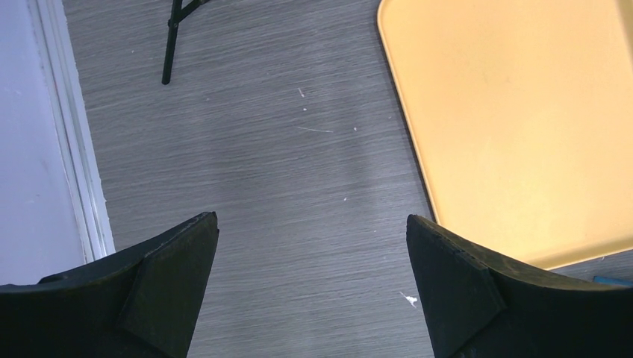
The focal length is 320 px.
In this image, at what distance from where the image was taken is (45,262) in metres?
0.361

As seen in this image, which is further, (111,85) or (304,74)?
(111,85)

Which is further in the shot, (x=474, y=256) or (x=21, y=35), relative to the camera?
(x=21, y=35)

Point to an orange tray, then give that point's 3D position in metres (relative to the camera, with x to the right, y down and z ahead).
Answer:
(515, 127), at (0.196, -0.053, 0.315)

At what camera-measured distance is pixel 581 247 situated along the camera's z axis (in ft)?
1.038

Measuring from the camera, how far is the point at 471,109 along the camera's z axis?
0.318m

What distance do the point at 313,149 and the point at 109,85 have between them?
239mm

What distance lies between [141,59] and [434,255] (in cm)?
36.6

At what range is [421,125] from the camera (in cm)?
32.4

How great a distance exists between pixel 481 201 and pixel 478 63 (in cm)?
13.7

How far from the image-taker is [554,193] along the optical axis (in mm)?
316

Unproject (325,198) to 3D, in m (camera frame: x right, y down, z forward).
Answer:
(0.010, 0.019, 0.340)

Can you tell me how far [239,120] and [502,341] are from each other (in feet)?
1.029

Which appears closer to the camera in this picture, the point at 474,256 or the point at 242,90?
the point at 474,256

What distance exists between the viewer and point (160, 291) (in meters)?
0.095

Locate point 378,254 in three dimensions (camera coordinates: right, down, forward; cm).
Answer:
(6.6, 7.8, 33.9)

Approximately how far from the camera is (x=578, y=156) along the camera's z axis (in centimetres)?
31.1

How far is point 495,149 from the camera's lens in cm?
31.8
